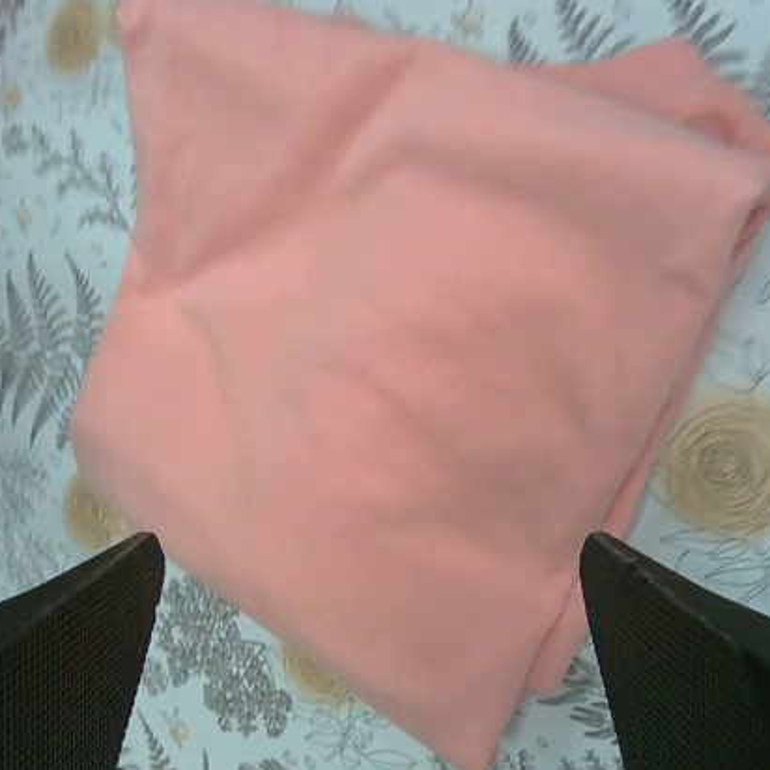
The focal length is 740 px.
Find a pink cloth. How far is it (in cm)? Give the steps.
Location: (410, 327)
Opposite edges: (380, 708), (455, 51)
Size in the image = sqrt((455 - 380)**2 + (708 - 51)**2) = 661 px
Real size ~ 22.1 cm
Distance from the camera = focal length * real size / size in the image = 740 * 22.1 / 661 = 24.7 cm
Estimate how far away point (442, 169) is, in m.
0.23
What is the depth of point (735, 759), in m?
0.09
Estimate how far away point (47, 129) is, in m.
0.38
